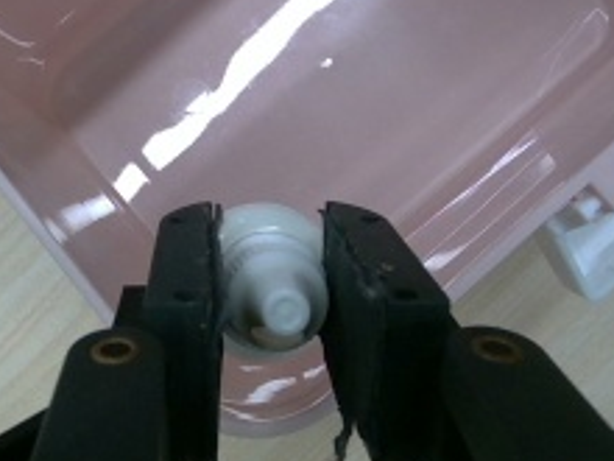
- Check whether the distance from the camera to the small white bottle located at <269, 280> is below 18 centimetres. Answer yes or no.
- yes
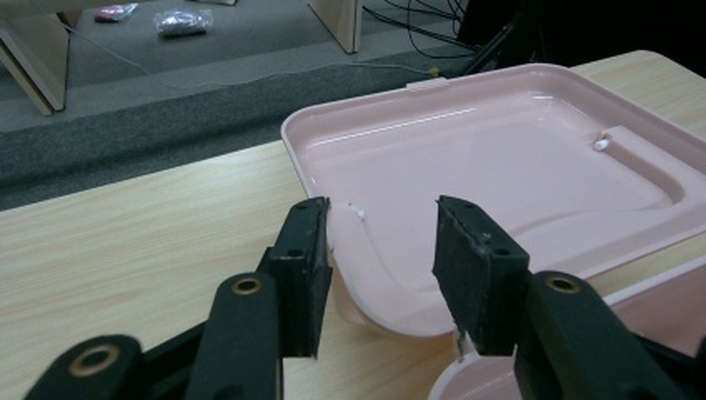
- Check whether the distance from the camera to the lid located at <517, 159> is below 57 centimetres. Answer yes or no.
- yes
